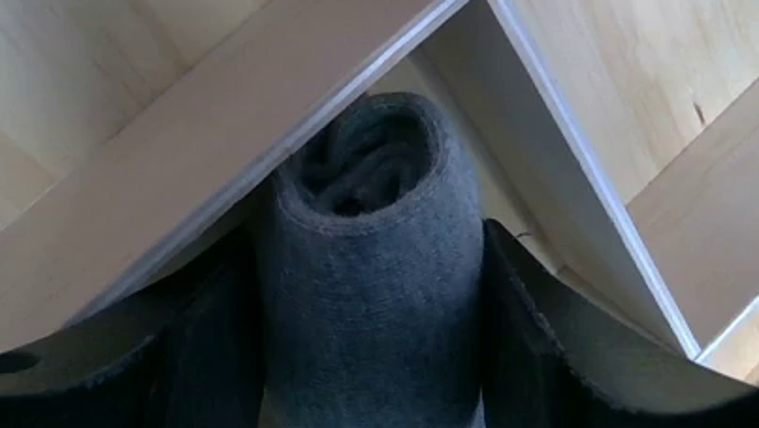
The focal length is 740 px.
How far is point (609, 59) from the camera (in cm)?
18.2
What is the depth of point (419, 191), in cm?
11.2
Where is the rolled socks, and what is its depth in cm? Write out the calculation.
Pixel: (370, 347)
Opposite edges: (266, 320), (477, 313)
Apparent size = sqrt((477 - 266)**2 + (320 - 313)**2) = 211 px
Real size ~ 3.5 cm
Depth = focal length * real size / apparent size = 740 * 3.5 / 211 = 12.3 cm
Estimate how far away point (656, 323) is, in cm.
16.4
